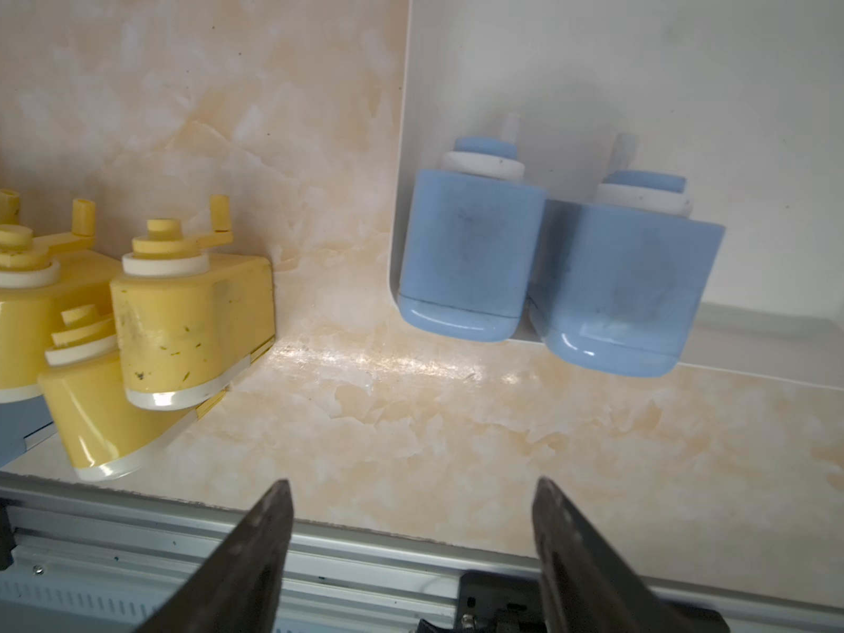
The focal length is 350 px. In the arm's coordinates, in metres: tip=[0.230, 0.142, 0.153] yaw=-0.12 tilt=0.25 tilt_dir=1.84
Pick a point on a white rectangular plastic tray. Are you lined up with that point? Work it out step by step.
White rectangular plastic tray: pixel (770, 97)
Spot straight below the gripper: (435, 332)
Offset right in the image ≈ 0.172 m
Offset up in the image ≈ 0.128 m
Image right, in the arm's axes = (cos(yaw), sin(yaw)) = (cos(-0.12), sin(-0.12)) = (0.993, -0.120)
Image up, in the arm's axes = (-sin(yaw), cos(yaw)) = (0.120, 0.993)
Move = offset right × image right + offset up × image up = 0.172 × (0.993, -0.120) + 0.128 × (0.120, 0.993) = (0.186, 0.106) m
Goal = tip + move = (0.230, 0.142) + (0.186, 0.106) = (0.416, 0.248) m
Length of the move = √(0.186² + 0.106²) = 0.214 m
Lined up (within 0.02 m)? 0.214 ≥ 0.02, so no
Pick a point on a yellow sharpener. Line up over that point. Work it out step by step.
Yellow sharpener: pixel (190, 297)
Spot straight below the gripper: (435, 332)
Offset right in the image ≈ -0.115 m
Offset up in the image ≈ 0.033 m
Image right, in the arm's axes = (cos(yaw), sin(yaw)) = (cos(-0.12), sin(-0.12)) = (0.993, -0.120)
Image up, in the arm's axes = (-sin(yaw), cos(yaw)) = (0.120, 0.993)
Move = offset right × image right + offset up × image up = -0.115 × (0.993, -0.120) + 0.033 × (0.120, 0.993) = (-0.110, 0.047) m
Goal = tip + move = (0.230, 0.142) + (-0.110, 0.047) = (0.120, 0.189) m
Length of the move = √((-0.110)² + 0.047²) = 0.120 m
Lined up before moving (within 0.02 m)? 0.120 ≥ 0.02, so no
